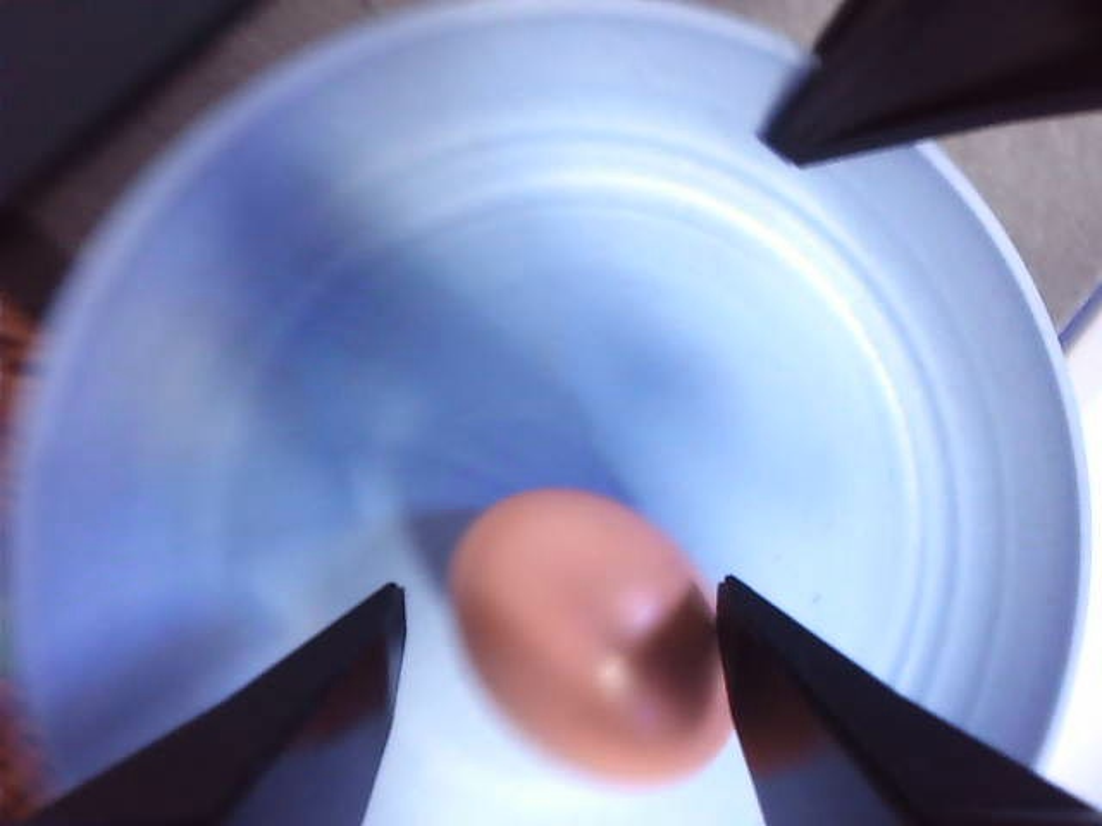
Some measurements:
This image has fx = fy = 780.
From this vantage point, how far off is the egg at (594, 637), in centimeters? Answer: It's roughly 12.0 cm from the lens.
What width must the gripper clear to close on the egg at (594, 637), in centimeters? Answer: Best guess: 3.9 cm.
